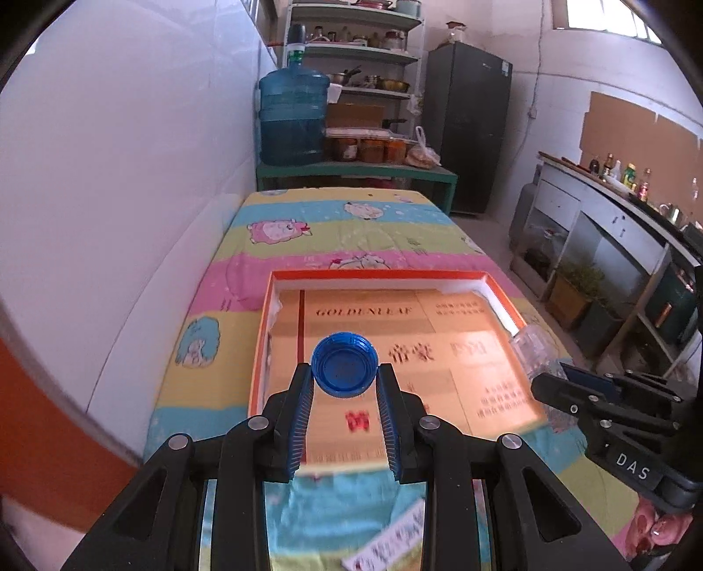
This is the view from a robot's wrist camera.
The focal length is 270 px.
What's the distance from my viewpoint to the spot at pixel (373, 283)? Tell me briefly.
About 34.8 cm from the camera.
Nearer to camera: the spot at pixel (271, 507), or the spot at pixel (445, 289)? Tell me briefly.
The spot at pixel (271, 507) sits closer.
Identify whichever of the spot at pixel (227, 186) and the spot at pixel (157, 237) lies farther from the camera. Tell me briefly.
It's the spot at pixel (227, 186).
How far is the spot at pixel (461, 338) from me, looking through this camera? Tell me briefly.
About 29.2 cm from the camera.
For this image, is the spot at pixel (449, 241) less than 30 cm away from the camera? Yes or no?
no
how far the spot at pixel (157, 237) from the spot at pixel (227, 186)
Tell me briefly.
Just about 34.3 cm.
